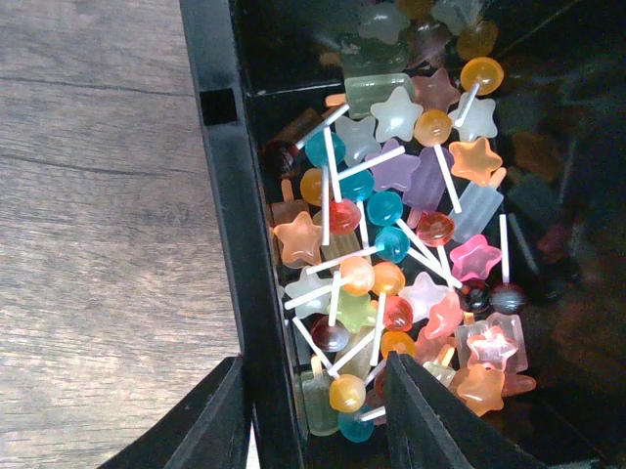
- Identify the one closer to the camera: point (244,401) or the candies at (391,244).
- Point (244,401), it seems.
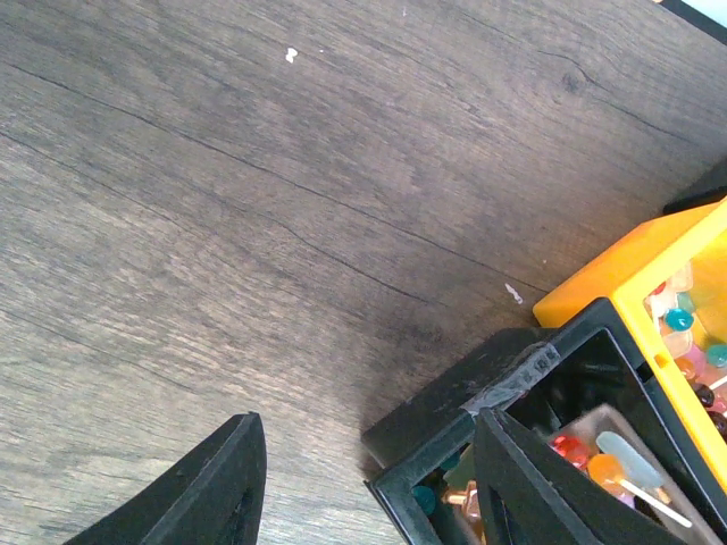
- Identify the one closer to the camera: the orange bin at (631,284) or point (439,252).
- The orange bin at (631,284), it seems.
